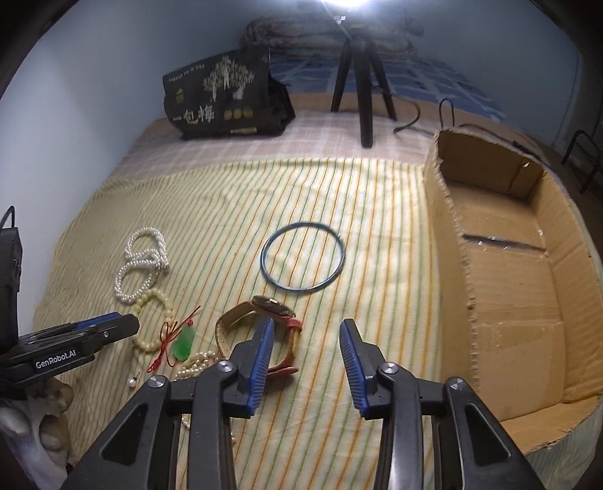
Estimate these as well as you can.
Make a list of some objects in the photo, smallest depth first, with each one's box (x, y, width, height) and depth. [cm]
red strap wristwatch: [215, 296, 87, 82], 15.0 cm
pearl necklace: [173, 351, 63, 95], 15.5 cm
green jade pendant: [171, 325, 24, 36], 16.3 cm
pearl necklace: [114, 227, 55, 77], 21.2 cm
black bag: [163, 46, 132, 92], 26.2 cm

